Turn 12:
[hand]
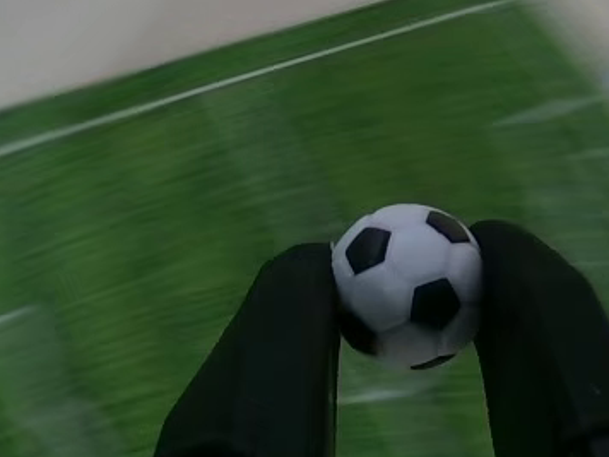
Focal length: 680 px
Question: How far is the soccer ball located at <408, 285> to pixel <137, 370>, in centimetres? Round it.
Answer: 11

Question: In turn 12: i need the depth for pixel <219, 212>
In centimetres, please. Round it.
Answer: 20

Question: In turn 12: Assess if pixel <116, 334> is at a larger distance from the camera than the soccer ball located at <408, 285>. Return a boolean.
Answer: true

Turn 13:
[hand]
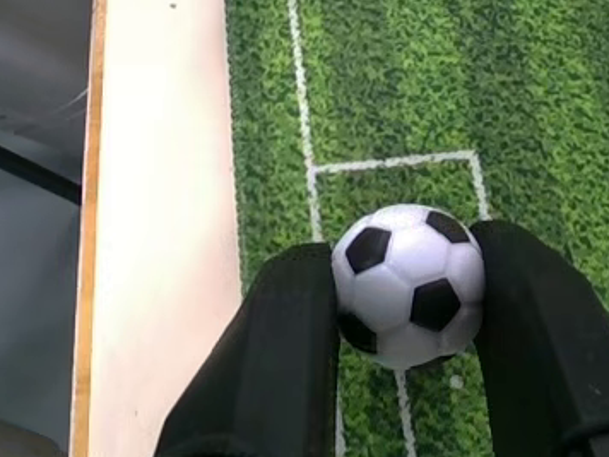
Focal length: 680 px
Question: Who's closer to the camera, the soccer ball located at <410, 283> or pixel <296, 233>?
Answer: soccer ball located at <410, 283>

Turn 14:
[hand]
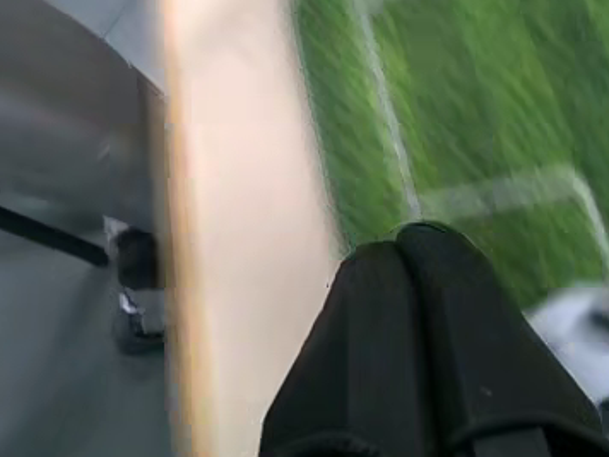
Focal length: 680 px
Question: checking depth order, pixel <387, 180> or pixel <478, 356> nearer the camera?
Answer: pixel <478, 356>

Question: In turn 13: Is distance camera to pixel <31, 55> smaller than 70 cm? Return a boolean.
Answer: true

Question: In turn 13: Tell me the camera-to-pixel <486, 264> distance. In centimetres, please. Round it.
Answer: 9

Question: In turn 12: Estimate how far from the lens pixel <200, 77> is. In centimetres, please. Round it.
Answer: 22

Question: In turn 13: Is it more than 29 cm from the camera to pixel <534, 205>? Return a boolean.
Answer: false

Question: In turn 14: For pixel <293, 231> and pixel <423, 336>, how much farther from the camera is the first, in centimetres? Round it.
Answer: 5

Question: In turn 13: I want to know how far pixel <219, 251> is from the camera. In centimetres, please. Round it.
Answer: 12

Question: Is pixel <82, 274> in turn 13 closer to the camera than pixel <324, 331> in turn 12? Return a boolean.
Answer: false

